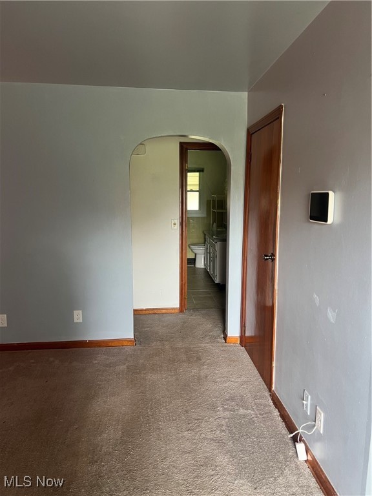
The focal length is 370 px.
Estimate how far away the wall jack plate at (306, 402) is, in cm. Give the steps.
Endpoints: (306, 390), (306, 413)
Real size ≈ 13.0 cm
Size in the image = 413 - 390 = 23 px
Distance from the camera = focal length * real size / size in the image = 370 * 13.0 / 23 = 209.1 cm
